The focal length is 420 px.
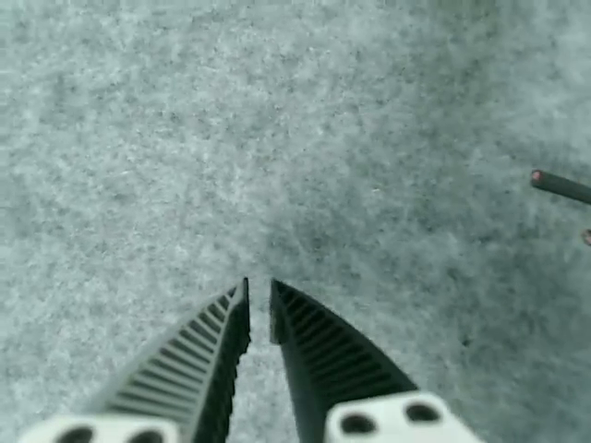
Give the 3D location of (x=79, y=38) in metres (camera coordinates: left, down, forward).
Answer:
(0.059, -0.051, 0.120)

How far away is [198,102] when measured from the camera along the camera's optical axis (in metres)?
0.12

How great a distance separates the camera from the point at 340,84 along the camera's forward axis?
120 millimetres

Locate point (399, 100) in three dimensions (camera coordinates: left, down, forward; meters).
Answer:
(-0.032, -0.034, 0.119)

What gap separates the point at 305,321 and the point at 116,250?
64 mm

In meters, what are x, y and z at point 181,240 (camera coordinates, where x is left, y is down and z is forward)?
(0.031, 0.007, 0.125)

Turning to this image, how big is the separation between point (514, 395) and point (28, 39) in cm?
17.8

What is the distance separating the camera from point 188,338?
0.312ft

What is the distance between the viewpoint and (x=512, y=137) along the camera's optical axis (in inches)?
4.66

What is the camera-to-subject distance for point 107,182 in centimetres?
12.4

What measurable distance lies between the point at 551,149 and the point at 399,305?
6.1 cm

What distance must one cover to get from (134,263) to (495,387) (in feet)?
0.38

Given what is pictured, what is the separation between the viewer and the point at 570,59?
114 millimetres

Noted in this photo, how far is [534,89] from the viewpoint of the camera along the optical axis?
0.12 meters

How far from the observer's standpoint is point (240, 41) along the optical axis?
12.0 centimetres

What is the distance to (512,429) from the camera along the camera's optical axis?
0.13 m

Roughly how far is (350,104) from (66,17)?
3.31 inches

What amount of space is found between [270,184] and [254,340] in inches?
1.86
